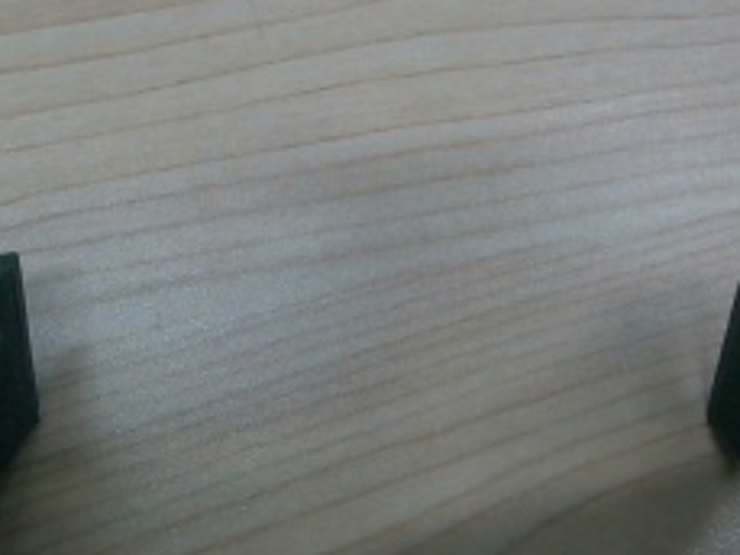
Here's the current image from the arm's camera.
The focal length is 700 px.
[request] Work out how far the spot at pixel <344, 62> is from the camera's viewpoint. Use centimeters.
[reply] Roughly 12.8 cm.
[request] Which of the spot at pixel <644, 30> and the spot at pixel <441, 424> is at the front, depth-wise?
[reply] The spot at pixel <441, 424>.
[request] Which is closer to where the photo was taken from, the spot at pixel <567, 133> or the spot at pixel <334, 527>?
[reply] The spot at pixel <334, 527>.
